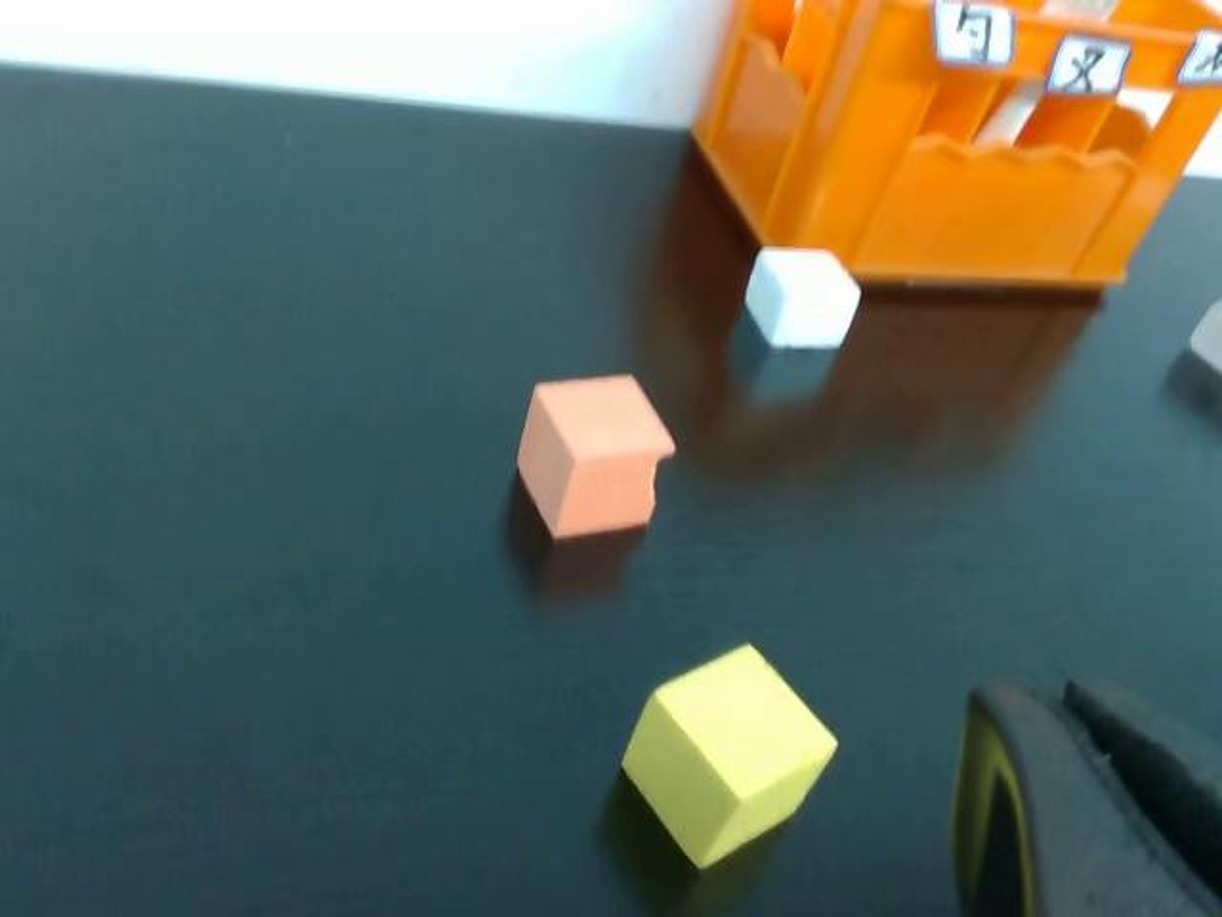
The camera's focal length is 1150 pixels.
Grasp planning: width of the yellow cube in millimeters? Just the number. Answer: 50
Guess how far the yellow cube is from the lens. Report lengths in millimeters. Just the number. Answer: 295
